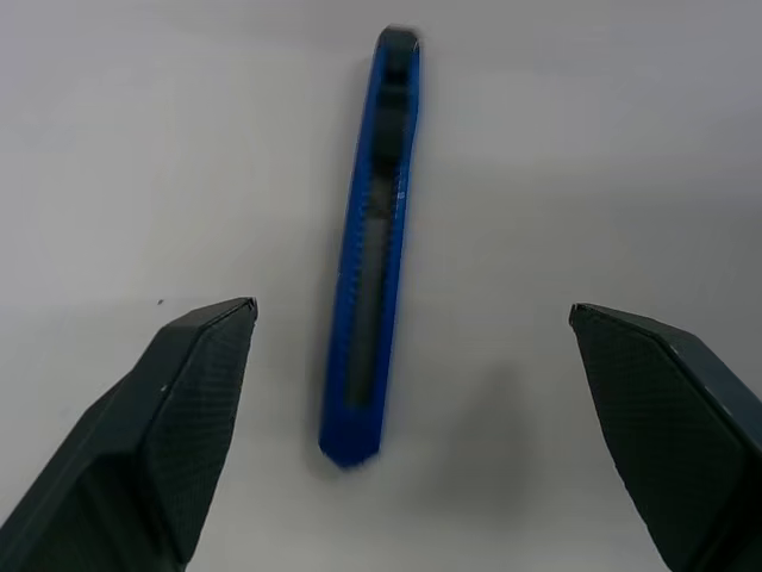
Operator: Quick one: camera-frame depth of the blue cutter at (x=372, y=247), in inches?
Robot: 4.6
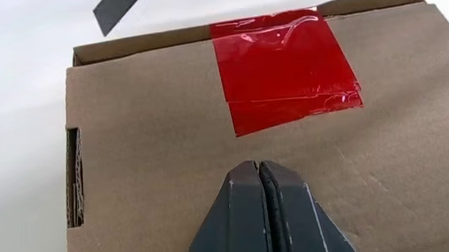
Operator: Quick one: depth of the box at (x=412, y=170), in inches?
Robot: 4.0
